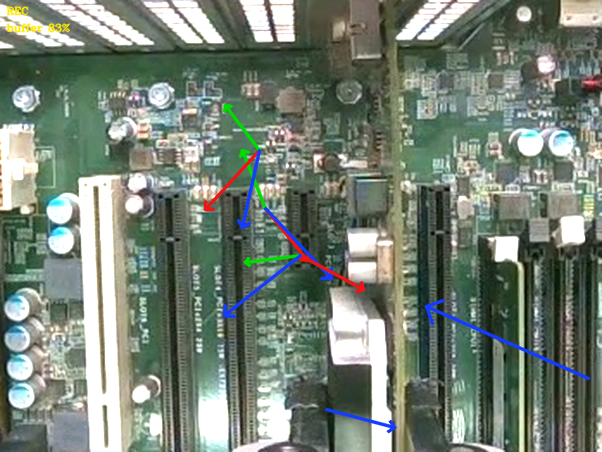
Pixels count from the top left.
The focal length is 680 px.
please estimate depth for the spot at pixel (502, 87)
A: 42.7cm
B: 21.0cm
B: 21.0cm
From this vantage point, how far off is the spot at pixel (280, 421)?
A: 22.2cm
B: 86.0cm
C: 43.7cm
A: 22.2cm
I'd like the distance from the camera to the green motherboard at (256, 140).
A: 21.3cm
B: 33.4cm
A: 21.3cm
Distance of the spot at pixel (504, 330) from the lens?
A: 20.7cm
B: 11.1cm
A: 20.7cm
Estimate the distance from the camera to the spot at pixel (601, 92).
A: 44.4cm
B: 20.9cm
B: 20.9cm
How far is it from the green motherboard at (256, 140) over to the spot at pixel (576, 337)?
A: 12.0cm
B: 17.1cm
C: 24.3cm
A: 12.0cm
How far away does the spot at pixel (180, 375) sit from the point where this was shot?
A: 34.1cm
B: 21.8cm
B: 21.8cm
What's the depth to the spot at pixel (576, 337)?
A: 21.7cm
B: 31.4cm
A: 21.7cm
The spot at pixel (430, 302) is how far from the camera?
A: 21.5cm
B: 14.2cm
A: 21.5cm
